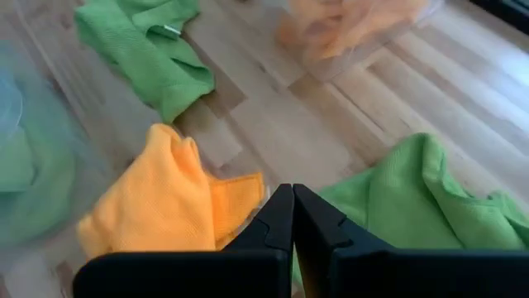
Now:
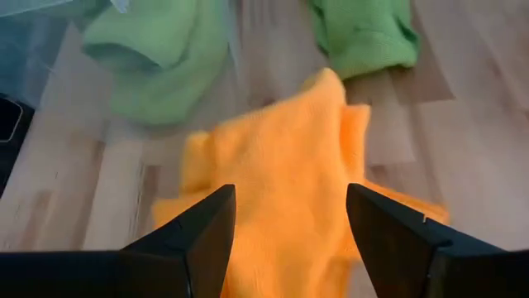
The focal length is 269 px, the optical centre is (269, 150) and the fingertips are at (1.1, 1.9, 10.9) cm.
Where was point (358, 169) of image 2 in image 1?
[202, 180]
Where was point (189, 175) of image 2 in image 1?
[93, 250]
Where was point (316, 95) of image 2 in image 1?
[152, 149]
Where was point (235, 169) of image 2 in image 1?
[122, 227]
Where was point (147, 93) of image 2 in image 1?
[20, 214]
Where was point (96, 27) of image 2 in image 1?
out of view
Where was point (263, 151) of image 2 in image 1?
[134, 204]
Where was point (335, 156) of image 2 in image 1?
[183, 180]
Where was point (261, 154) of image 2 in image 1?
[134, 207]
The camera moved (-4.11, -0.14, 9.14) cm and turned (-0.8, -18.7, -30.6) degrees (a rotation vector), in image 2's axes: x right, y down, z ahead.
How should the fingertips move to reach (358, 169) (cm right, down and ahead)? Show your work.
Same point in image 1: (202, 180)
Lens distortion: small
Corrected for the turn = (202, 180) rotated by (0.8, 18.7, 30.6) degrees = (282, 161)
Disparity in x = 282 − 358 = -76 px
Pixels from centre = 282 − 269 = 13 px
Depth = (focal length × move right − pixels from centre × move ahead) / disparity = (269 × (-4.11) − 13 × 9.14) / (-76) = (-1105.59 − 118.82) / (-76) = -1224.41 / (-76) = 16.1 cm
Right of the camera = (x − centre x) × depth / focal length = (358 − 269) × 16.1 / 269 = 5.3 cm
Down from the camera = (y − centre y) × depth / focal length = (169 − 150) × 16.1 / 269 = 1.1 cm
Offset = (right, down, depth) − fingertips = (5.3, 1.1, 16.1) − (1.1, 1.9, 10.9) = (4.2, -0.8, 5.2) cm
Between the fingers? no
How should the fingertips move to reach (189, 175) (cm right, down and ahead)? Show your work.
Same point in image 1: (93, 250)
Lens distortion: small, but the shift is too small to rely on once the turn is undone
Depth by eye ≈ 17.3 cm
Right of the camera = (x − centre x) × depth / focal length = (189 − 269) × 17.3 / 269 = -5.1 cm
Down from the camera = (y − centre y) × depth / focal length = (175 − 150) × 17.3 / 269 = 1.6 cm
Offset = (right, down, depth) − fingertips = (-5.1, 1.6, 17.3) − (1.1, 1.9, 10.9) = (-6.2, -0.3, 6.4) cm
Between the fingers? no
